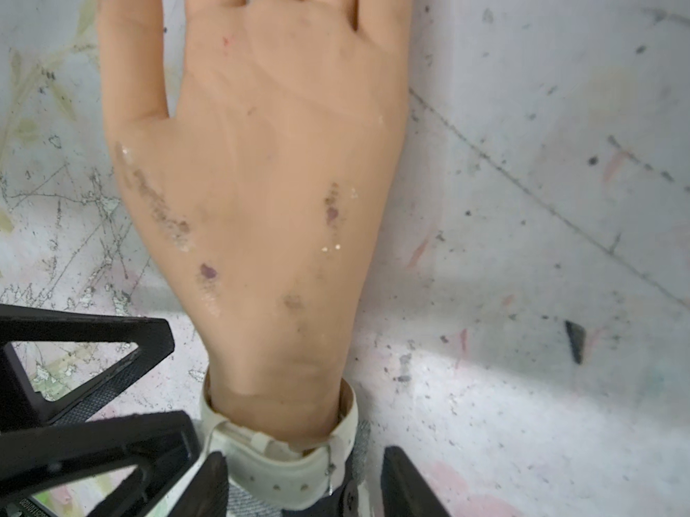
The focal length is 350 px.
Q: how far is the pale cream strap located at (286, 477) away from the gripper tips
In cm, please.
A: roughly 0.5cm
